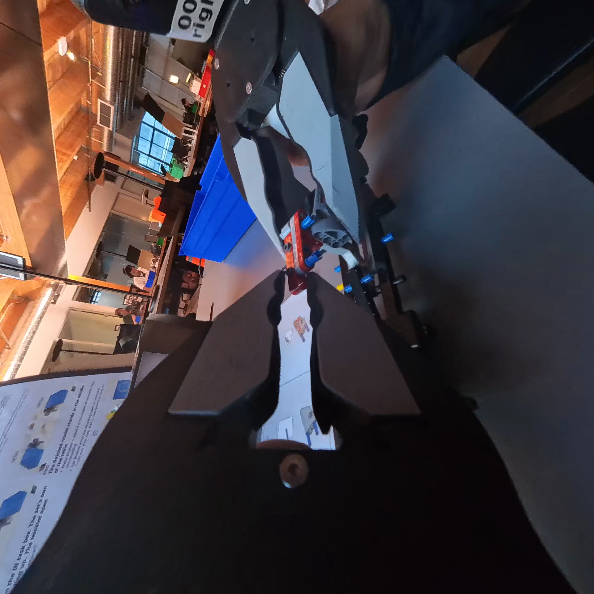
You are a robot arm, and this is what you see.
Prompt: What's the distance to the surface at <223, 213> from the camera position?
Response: about 47.5 centimetres

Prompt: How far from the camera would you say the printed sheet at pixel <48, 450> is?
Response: about 35.9 centimetres

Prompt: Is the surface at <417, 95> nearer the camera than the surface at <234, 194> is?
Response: yep

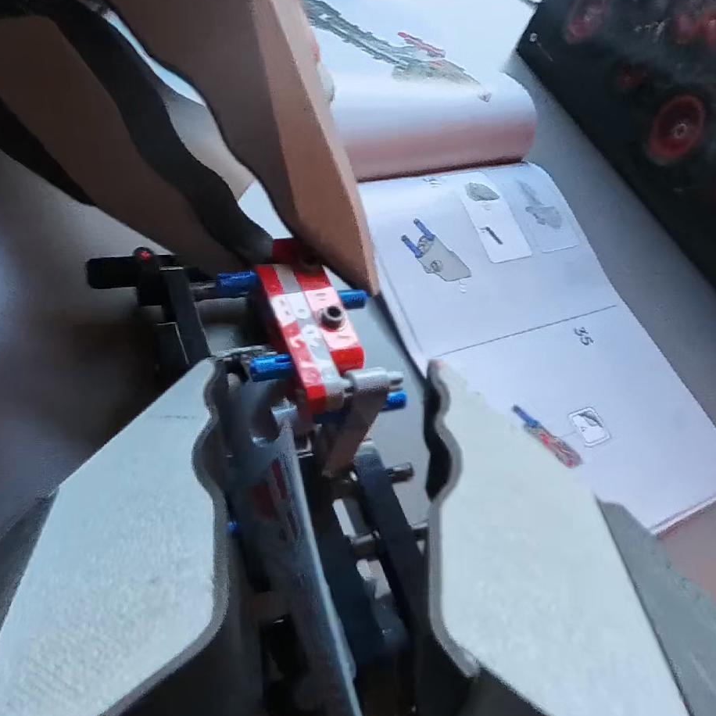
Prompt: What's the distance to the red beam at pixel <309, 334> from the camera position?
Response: about 13.6 centimetres

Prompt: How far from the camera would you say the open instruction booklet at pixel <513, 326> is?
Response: about 28.7 centimetres

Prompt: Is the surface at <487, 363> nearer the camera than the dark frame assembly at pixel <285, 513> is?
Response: nope

